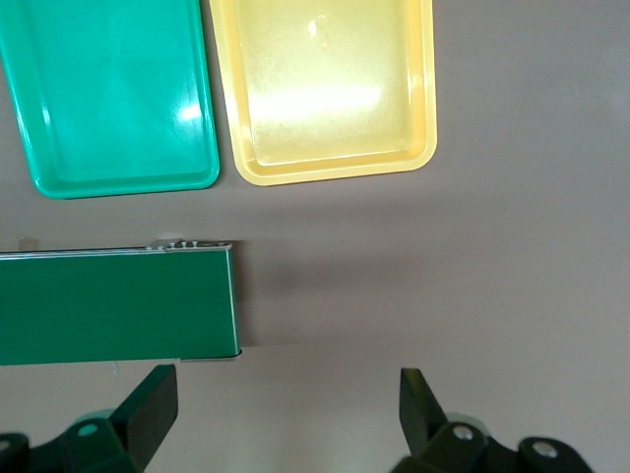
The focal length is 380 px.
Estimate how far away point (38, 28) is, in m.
0.483
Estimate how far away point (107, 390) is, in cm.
60.2
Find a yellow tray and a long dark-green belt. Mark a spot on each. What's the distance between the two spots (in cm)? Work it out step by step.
Yellow tray: at (325, 90), depth: about 50.0 cm
Long dark-green belt: at (108, 305), depth: about 49.3 cm
Gap in the image plane: about 40.0 cm
Depth gap = 50.0 - 49.3 = 0.7 cm
Straight-line distance = sqrt(gap in the image plane^2 + depth gap^2) = sqrt(40.0^2 + 0.7^2) = 40.0 cm
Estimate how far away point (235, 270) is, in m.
0.558
